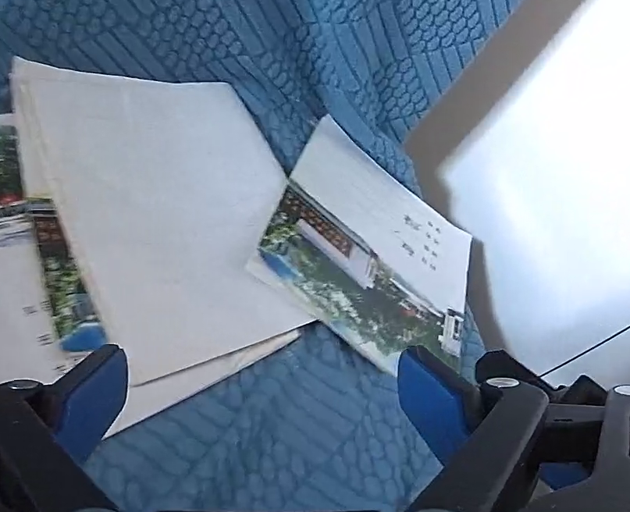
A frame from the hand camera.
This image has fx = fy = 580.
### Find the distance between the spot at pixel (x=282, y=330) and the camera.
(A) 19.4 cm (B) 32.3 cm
(B) 32.3 cm

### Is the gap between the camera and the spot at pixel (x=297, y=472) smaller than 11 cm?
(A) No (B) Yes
(A) No

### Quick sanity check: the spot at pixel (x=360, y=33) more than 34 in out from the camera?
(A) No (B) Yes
(A) No

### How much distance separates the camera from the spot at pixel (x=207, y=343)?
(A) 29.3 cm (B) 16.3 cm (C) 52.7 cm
(A) 29.3 cm

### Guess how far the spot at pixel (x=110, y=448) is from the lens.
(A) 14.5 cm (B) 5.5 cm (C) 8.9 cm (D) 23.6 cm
(D) 23.6 cm

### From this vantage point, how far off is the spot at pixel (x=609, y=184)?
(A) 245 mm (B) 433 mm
(B) 433 mm

